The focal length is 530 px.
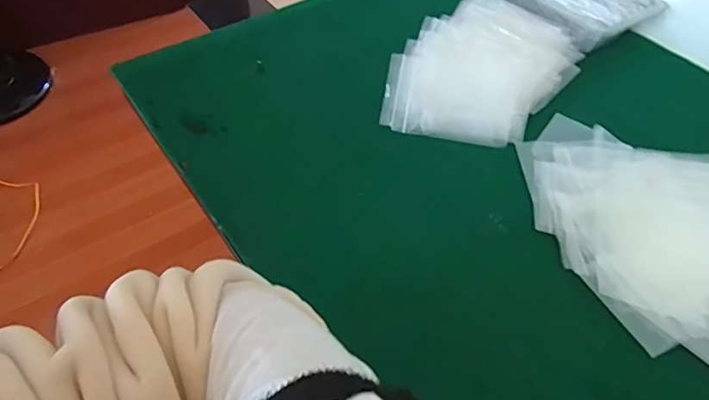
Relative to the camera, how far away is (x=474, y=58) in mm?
599

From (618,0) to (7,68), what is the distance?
1609mm

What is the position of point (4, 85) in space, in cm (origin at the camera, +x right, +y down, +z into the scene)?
(-106.5, -34.7, 146.2)

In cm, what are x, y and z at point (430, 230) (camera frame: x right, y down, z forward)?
(7.1, 2.8, 54.3)

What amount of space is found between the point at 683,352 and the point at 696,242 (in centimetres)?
10.8

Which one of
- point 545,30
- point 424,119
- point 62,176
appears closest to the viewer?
point 424,119

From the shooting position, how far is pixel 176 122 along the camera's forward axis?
568mm

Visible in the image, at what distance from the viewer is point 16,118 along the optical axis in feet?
4.781

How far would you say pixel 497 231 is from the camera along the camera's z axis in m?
0.533

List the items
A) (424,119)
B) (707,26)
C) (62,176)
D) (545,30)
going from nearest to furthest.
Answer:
(424,119) → (545,30) → (707,26) → (62,176)

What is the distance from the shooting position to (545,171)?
0.568 meters

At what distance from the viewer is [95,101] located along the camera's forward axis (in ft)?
4.876

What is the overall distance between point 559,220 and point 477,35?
23.0cm

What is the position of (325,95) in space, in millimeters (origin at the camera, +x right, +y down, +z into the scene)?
(-36, -124, 626)

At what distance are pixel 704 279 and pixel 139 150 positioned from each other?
1.260 m

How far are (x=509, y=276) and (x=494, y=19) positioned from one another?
315 mm

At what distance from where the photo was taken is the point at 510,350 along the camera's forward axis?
19.75 inches

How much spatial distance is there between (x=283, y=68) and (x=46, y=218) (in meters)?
0.994

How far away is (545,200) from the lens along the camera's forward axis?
0.546m

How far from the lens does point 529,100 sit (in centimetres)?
60.1

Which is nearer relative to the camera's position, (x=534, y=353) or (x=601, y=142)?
(x=534, y=353)

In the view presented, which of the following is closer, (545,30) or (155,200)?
(545,30)

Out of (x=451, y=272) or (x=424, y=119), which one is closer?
(x=451, y=272)
